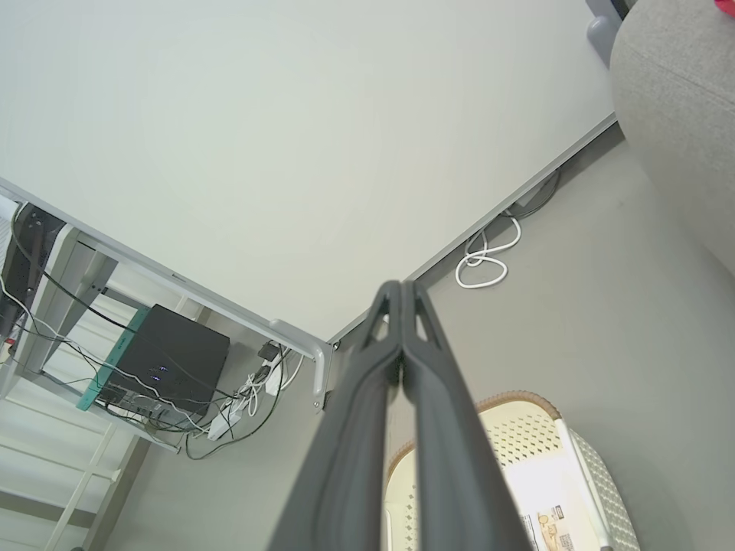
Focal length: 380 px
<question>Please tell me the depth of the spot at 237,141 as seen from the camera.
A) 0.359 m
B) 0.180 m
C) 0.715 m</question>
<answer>C</answer>
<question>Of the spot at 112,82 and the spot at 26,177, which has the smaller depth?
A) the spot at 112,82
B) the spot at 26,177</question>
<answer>A</answer>
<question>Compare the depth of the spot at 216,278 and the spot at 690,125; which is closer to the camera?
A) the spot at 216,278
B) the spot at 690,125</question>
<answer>B</answer>
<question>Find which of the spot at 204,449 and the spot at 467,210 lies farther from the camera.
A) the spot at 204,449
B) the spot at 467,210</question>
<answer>A</answer>
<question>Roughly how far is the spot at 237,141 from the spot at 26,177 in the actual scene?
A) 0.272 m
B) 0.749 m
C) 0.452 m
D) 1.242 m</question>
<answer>C</answer>
